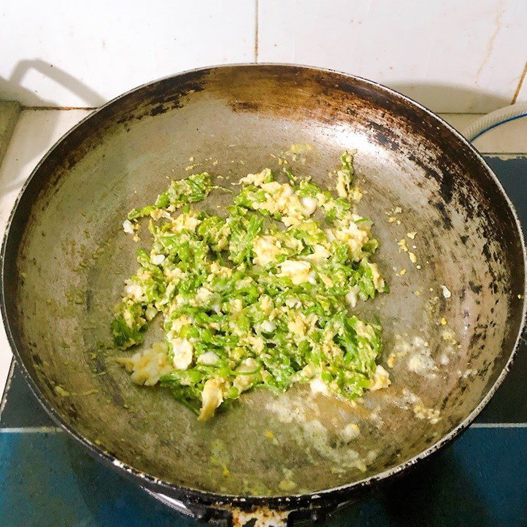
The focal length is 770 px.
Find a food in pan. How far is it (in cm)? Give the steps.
Position in the image: (253, 292)
Opposite edges: (115, 313), (378, 272)
Size in pixels = sqrt((378 - 115)**2 + (313 - 272)**2) = 266 px
Actual size ~ 16.5 cm
Distance = focal length * actual size / size in pixels = 770 * 16.5 / 266 = 47.8 cm
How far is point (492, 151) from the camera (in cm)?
58.8
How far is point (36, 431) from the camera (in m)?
0.449
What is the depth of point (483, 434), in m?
0.458
